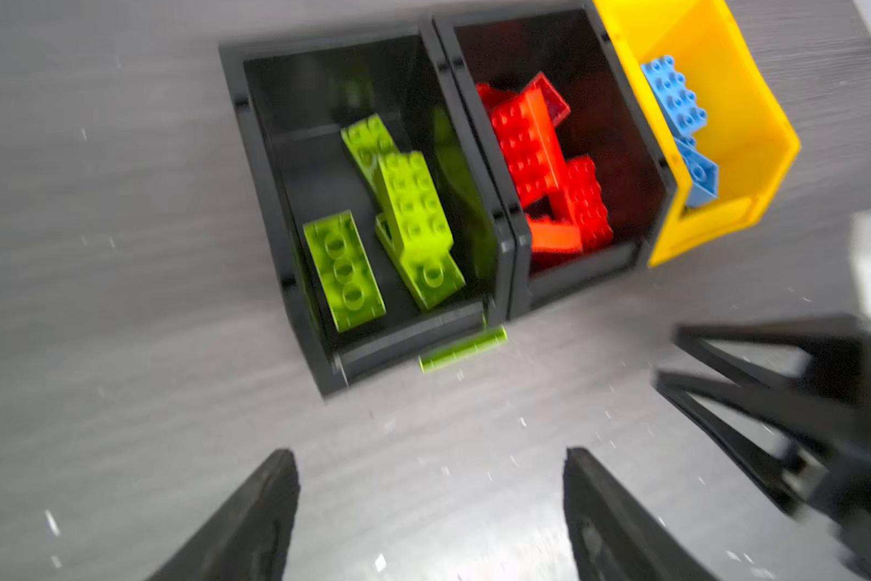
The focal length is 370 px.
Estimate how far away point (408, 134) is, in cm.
28.5
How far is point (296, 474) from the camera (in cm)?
9.8
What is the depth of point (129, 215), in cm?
23.9
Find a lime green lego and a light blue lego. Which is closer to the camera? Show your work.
Lime green lego: at (334, 242), depth ≈ 23.6 cm
Light blue lego: at (676, 98), depth ≈ 28.7 cm
Depths: 23.6 < 28.7
Answer: lime green lego
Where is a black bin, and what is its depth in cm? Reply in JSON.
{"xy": [305, 87], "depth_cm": 22.9}
